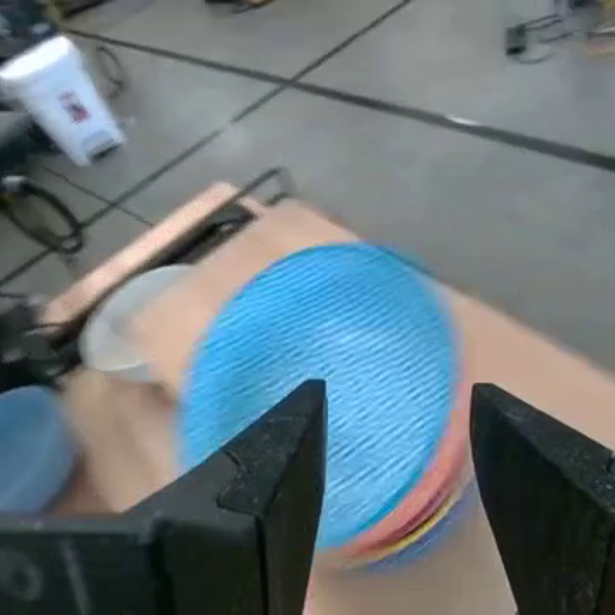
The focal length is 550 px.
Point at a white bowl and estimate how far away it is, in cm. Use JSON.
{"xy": [108, 351], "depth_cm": 63.0}
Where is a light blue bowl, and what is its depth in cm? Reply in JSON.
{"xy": [2, 460], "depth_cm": 59.2}
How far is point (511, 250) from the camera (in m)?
1.876
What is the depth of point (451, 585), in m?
0.268
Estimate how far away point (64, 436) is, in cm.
55.0
